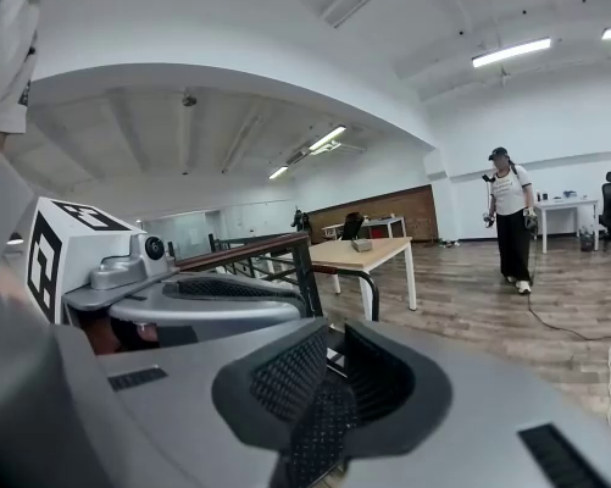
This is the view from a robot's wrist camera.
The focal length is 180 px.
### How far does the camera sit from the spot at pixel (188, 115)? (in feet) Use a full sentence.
Seen from the camera, the spot at pixel (188, 115) lies at a depth of 9.7 feet.

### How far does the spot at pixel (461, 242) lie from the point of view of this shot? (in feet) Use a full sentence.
The distance from the camera to the spot at pixel (461, 242) is 10.9 feet.

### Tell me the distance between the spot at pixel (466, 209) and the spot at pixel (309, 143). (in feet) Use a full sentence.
The estimated distance from the spot at pixel (309, 143) to the spot at pixel (466, 209) is 14.4 feet.

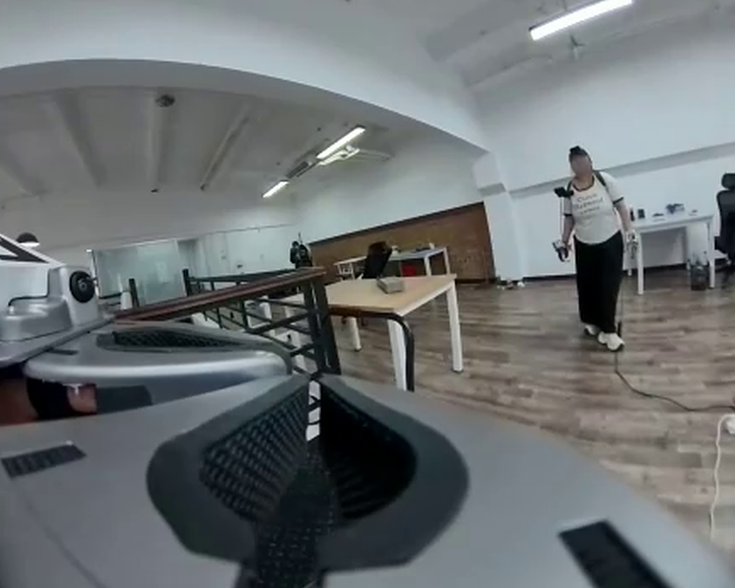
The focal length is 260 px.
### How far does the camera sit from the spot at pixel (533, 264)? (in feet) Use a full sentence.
Seen from the camera, the spot at pixel (533, 264) lies at a depth of 13.3 feet.

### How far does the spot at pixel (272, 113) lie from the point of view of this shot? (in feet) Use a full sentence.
The distance from the camera to the spot at pixel (272, 113) is 10.6 feet.

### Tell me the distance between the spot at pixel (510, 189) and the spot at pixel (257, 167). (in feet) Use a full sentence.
The estimated distance from the spot at pixel (257, 167) to the spot at pixel (510, 189) is 17.5 feet.

